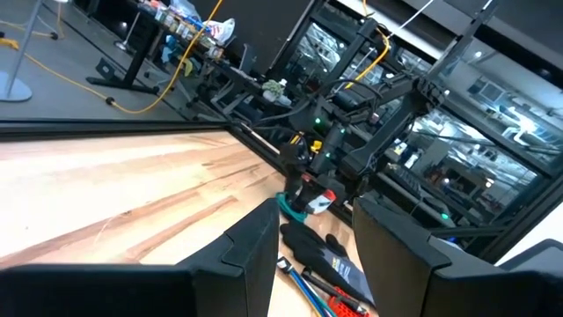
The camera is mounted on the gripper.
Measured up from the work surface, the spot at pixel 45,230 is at 0.00 meters.
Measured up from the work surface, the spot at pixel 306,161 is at 0.11 meters.
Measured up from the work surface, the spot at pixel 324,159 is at 0.14 meters.
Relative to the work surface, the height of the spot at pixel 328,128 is 0.19 meters.
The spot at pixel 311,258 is 0.02 meters above the work surface.
